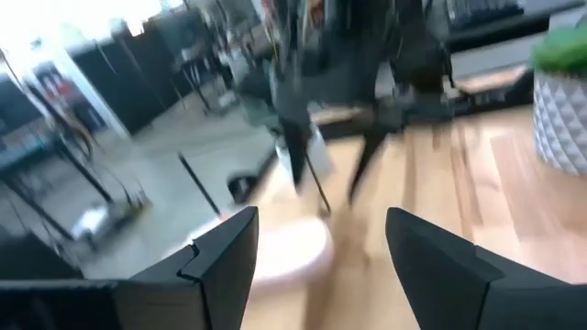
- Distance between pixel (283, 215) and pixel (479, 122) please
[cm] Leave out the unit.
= 41.1
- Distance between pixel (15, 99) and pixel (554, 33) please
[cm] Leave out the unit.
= 332.9
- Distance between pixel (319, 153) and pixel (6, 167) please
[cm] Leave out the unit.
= 294.2
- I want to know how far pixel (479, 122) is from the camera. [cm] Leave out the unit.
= 56.0
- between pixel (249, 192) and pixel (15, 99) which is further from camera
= pixel (15, 99)
